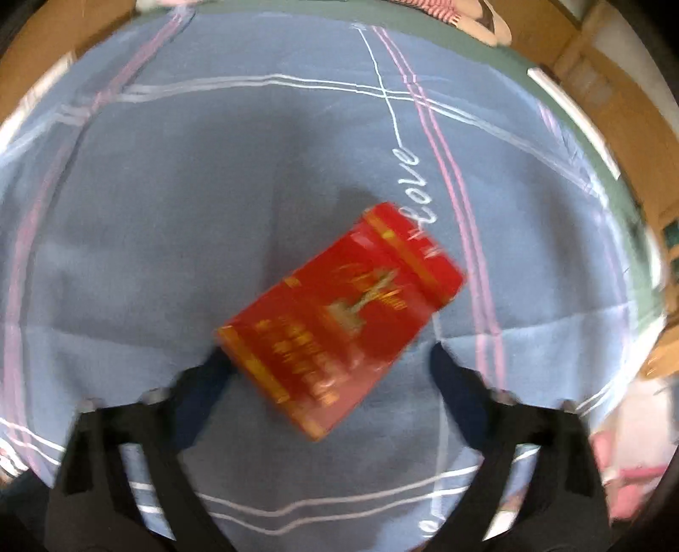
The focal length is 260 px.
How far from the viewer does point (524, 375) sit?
122 millimetres

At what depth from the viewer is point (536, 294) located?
144 mm

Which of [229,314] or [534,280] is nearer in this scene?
[229,314]

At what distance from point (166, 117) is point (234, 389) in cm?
19.3

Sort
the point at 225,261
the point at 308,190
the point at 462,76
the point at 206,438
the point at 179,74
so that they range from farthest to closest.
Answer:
the point at 462,76 → the point at 179,74 → the point at 308,190 → the point at 225,261 → the point at 206,438

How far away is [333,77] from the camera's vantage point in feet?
0.61

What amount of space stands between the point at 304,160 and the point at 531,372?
0.655 feet

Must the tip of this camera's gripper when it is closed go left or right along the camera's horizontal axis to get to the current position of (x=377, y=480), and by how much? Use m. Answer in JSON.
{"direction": "right", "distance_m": 0.023}

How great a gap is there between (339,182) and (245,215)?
5.6 centimetres

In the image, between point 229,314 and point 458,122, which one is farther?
point 458,122

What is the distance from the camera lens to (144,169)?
12.6 cm

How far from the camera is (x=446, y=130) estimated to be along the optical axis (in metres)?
0.18

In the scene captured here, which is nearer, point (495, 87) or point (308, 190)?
point (308, 190)

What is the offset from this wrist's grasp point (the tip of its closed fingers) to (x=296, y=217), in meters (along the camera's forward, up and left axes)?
(0.001, 0.063, 0.017)

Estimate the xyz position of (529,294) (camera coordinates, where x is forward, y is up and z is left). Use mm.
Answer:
(143, -15, -141)

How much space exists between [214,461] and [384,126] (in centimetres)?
23.0

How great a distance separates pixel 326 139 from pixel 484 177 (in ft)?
0.42

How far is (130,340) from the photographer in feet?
0.31

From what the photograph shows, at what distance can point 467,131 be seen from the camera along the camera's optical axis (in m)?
0.19

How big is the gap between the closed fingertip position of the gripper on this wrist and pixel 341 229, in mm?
58

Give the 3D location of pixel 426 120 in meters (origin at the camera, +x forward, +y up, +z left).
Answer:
(0.184, 0.131, -0.084)

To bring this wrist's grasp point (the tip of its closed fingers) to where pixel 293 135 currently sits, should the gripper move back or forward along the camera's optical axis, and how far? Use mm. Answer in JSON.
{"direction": "forward", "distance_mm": 21}

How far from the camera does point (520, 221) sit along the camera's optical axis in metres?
0.17

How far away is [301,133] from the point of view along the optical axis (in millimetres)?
153

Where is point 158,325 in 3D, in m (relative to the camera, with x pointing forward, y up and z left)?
(0.101, -0.024, 0.079)

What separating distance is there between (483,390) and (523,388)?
0.304ft

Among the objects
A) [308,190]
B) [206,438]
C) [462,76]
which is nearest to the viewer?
[206,438]
